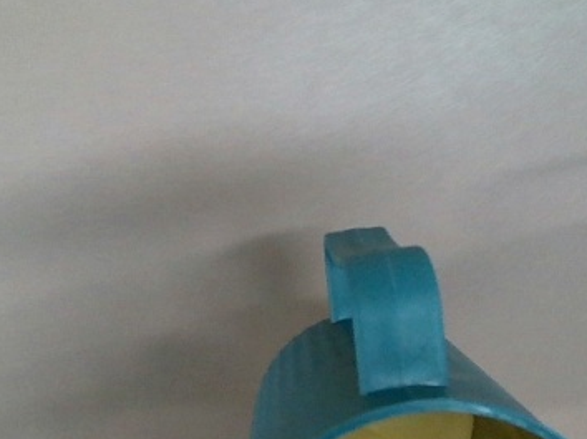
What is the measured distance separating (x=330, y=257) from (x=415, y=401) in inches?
3.01

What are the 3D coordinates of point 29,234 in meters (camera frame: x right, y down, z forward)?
(-0.111, 0.007, 0.270)

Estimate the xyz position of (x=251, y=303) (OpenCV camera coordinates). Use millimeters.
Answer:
(-18, 36, 272)

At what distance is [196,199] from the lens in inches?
10.43

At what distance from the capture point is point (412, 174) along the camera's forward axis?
26.0cm

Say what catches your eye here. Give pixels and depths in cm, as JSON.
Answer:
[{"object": "loop handle", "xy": [392, 312], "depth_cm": 12.2}]

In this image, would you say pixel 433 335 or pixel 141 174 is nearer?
pixel 433 335

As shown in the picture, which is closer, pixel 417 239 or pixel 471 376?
pixel 471 376

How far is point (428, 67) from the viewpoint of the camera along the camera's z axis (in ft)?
0.830

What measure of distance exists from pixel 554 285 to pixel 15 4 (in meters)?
0.243

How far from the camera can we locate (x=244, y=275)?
27.0cm

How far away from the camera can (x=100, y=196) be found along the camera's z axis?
266 millimetres

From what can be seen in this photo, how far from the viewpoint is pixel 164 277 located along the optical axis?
27.1 centimetres

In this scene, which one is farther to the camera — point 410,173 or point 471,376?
point 410,173

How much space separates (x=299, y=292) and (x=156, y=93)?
9.9cm

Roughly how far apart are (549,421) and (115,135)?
8.77 inches

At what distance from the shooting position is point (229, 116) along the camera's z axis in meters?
0.259

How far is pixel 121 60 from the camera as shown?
0.842 ft
